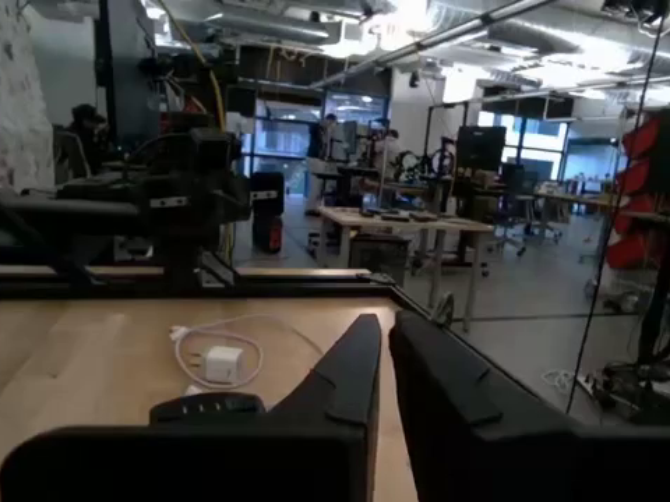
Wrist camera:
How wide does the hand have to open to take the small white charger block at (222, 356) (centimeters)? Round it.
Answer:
4 centimeters
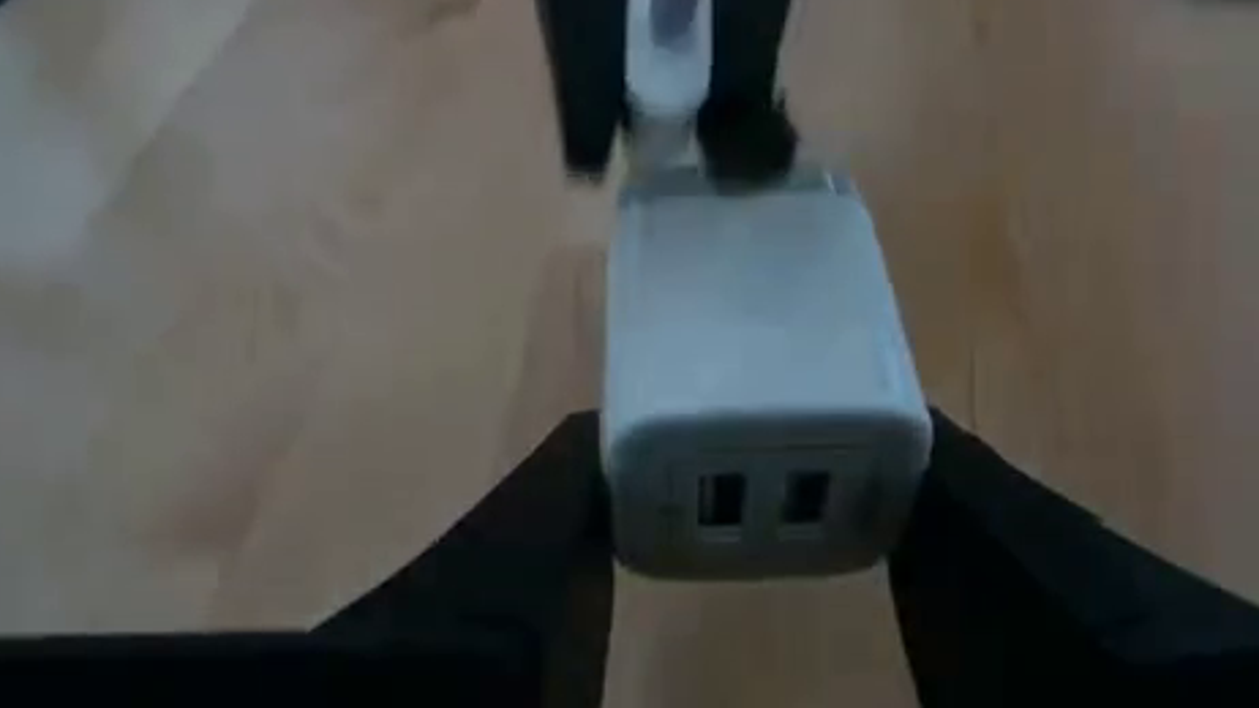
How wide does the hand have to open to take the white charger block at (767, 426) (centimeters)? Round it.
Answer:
3 centimeters
